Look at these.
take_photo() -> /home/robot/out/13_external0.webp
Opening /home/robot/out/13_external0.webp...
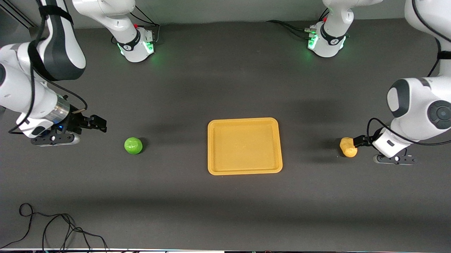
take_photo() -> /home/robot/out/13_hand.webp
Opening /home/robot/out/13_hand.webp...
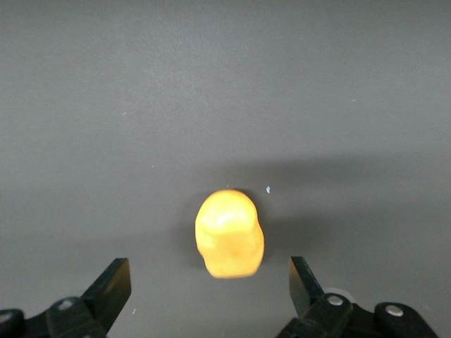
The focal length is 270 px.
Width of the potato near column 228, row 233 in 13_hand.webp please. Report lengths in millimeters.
57 millimeters
